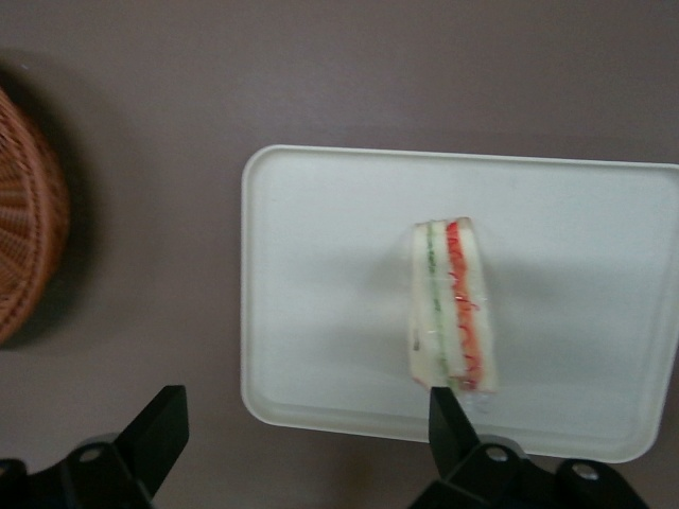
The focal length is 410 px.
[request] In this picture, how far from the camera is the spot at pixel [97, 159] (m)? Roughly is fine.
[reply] approximately 0.38 m
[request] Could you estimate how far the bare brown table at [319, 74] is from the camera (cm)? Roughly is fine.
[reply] approximately 35 cm
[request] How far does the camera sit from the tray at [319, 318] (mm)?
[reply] approximately 388 mm
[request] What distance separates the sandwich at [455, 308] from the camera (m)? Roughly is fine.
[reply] approximately 0.31 m
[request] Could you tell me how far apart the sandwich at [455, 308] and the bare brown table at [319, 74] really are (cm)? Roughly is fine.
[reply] approximately 22 cm
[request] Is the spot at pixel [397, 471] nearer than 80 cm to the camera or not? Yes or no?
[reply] yes
